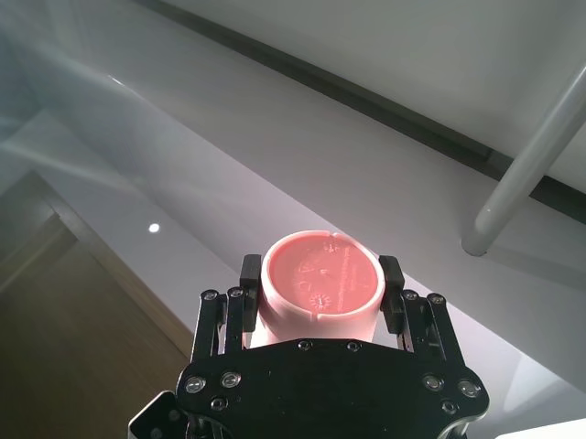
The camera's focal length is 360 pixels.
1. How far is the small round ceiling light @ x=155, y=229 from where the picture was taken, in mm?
1354 millimeters.
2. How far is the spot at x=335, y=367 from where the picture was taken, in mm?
108 millimeters.
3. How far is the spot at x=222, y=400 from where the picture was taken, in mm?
99 millimeters.
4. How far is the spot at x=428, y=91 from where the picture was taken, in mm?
799 millimeters.
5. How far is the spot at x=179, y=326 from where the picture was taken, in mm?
1171 millimeters.
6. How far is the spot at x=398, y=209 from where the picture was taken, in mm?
741 millimeters.
